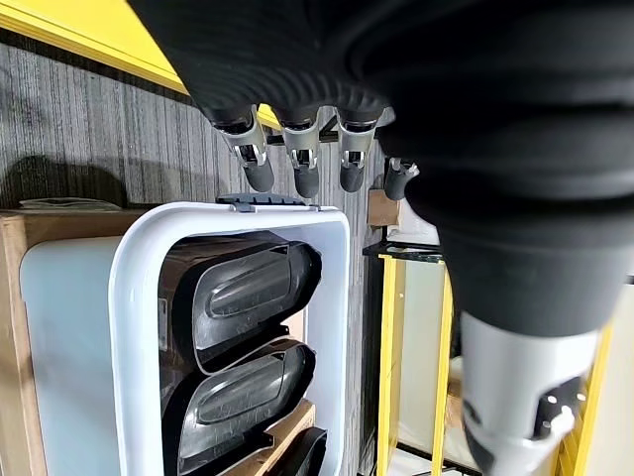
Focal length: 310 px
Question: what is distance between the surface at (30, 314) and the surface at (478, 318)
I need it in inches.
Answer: 15.6 inches

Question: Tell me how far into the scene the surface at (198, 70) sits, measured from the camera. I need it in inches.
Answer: 3.0 inches

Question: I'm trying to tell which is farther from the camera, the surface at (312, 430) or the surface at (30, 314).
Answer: the surface at (312, 430)

